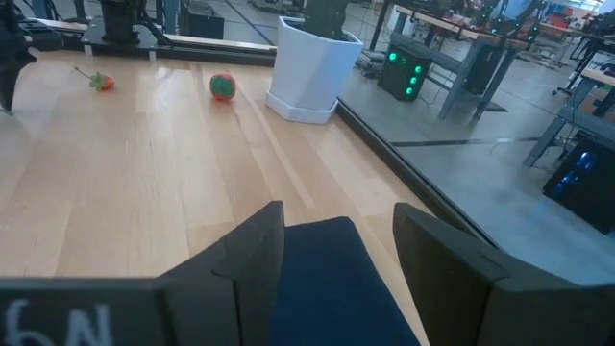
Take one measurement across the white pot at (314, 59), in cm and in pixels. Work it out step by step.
Real size ~ 13.6 cm
Edges: (297, 120), (319, 36)
Size in the image = sqrt((319 - 297)**2 + (120 - 36)**2) = 87 px
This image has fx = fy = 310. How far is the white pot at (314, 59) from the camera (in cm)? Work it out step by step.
Depth = focal length * real size / size in the image = 310 * 13.6 / 87 = 48.5 cm
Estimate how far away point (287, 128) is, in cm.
50.6
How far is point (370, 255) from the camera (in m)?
0.314
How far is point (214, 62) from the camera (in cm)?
68.9
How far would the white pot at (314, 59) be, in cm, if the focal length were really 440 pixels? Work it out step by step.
Depth = focal length * real size / size in the image = 440 * 13.6 / 87 = 68.8 cm
